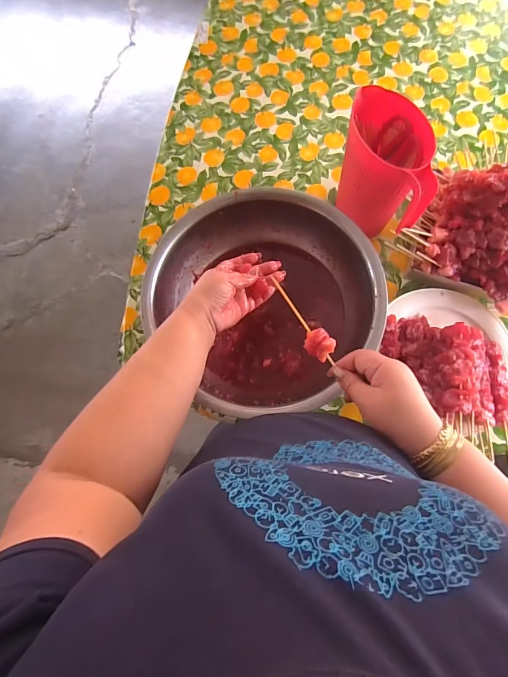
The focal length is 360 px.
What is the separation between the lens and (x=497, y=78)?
76.7 centimetres

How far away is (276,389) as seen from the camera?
0.613m

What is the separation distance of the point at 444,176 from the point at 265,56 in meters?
0.530

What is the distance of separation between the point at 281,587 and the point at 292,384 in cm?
43.7

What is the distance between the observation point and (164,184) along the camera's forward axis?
75.1 centimetres

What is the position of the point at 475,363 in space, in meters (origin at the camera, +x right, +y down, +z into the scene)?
(0.346, 0.035, 0.557)

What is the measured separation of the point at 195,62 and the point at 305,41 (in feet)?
0.903

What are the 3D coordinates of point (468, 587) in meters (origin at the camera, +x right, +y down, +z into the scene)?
(0.109, 0.125, 0.193)

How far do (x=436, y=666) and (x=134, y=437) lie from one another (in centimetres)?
29.3

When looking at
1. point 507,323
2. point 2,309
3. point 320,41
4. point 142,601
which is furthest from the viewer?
point 2,309

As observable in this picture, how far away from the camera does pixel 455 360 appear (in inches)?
21.65

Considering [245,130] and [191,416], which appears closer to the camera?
[191,416]

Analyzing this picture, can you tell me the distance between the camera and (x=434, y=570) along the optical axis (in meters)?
0.199

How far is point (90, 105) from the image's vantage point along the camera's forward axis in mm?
1625

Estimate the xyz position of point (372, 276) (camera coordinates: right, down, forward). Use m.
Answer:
(0.186, -0.101, 0.556)

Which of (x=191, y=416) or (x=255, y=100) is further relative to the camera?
(x=255, y=100)

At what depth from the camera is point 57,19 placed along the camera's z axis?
1711 millimetres

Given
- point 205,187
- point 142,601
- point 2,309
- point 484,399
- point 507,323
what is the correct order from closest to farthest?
point 142,601 → point 484,399 → point 507,323 → point 205,187 → point 2,309

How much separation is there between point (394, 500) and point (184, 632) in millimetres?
136

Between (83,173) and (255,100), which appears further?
(83,173)

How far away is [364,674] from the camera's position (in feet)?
0.506

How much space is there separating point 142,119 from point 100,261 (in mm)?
715

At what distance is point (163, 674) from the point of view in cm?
15.6
